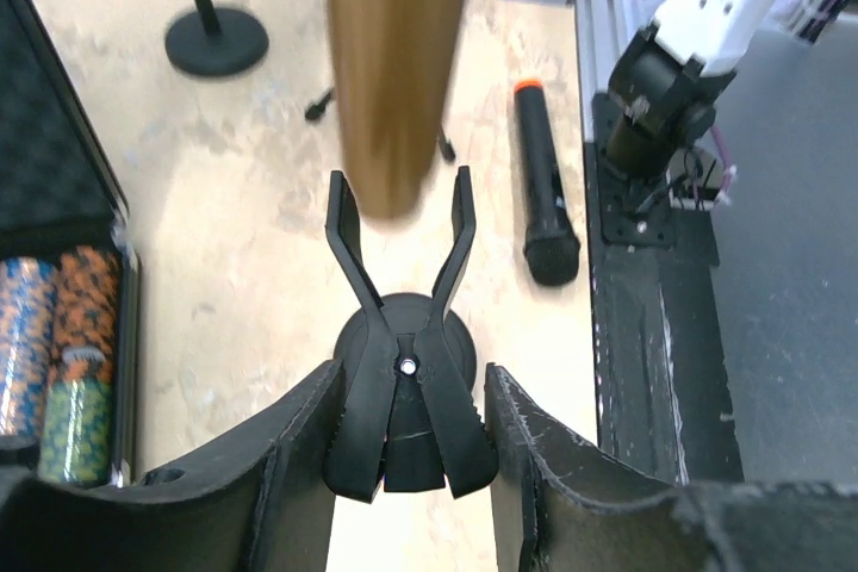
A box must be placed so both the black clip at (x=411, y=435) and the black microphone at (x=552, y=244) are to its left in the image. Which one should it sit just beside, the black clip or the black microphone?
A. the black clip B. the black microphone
B.

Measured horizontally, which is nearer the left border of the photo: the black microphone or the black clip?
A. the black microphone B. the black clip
B.

